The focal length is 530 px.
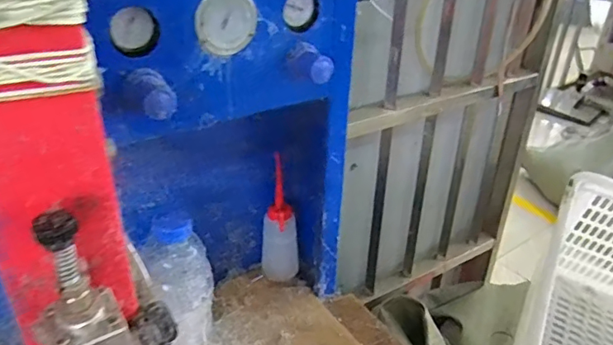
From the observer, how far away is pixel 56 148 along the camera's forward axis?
0.235 meters

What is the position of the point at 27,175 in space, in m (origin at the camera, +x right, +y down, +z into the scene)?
(-0.124, 0.001, 0.233)

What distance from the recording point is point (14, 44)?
21.1 cm

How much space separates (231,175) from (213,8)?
27.1cm

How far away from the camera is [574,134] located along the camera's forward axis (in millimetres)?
2559

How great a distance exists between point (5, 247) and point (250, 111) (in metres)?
0.307

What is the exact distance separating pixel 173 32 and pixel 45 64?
0.238 m

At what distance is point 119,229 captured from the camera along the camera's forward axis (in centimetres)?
27.1

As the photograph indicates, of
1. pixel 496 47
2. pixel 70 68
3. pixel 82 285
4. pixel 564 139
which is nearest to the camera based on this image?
pixel 70 68

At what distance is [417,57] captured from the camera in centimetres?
86.9

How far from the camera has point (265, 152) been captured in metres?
0.688

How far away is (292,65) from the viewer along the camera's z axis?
0.526 metres

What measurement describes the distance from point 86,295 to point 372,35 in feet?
2.071

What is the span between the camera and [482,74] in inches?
36.53

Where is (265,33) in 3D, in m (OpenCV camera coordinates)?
(-0.038, -0.131, 0.494)

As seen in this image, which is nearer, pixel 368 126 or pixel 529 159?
pixel 368 126

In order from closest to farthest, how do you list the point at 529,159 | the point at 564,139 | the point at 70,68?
the point at 70,68 < the point at 529,159 < the point at 564,139

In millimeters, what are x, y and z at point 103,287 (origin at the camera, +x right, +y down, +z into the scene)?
(-107, 61, 277)

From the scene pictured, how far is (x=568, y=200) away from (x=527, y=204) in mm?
1275

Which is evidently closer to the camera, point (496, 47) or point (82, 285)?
point (82, 285)

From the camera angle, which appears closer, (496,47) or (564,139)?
(496,47)

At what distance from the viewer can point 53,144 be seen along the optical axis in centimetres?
23.3

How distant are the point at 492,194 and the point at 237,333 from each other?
2.323ft
